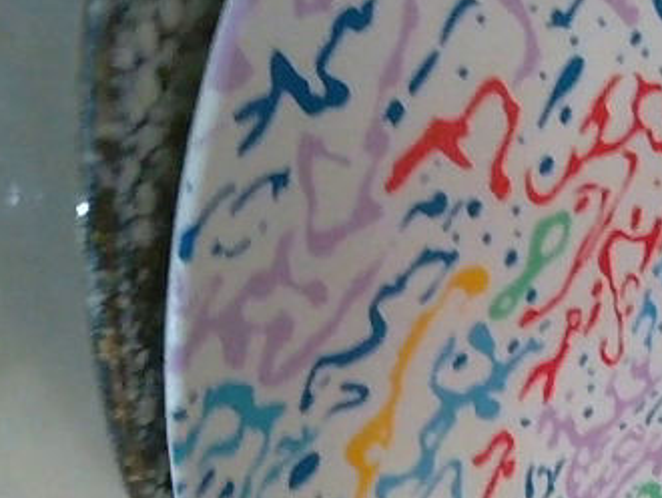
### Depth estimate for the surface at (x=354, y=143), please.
96 millimeters from the camera.

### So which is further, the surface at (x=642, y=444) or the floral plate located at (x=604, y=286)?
It's the surface at (x=642, y=444).

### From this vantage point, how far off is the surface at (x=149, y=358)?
I'd estimate 87 millimeters.

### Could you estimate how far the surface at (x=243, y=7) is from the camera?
Its depth is about 81 millimeters.

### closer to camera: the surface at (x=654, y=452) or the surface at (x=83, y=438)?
The surface at (x=83, y=438), by the look of it.

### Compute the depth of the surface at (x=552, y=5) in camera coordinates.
Estimated at 106 millimeters.

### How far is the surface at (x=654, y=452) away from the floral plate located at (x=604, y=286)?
Best guess: 56 millimeters.

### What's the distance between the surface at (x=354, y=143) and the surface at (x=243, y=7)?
About 22 millimeters.

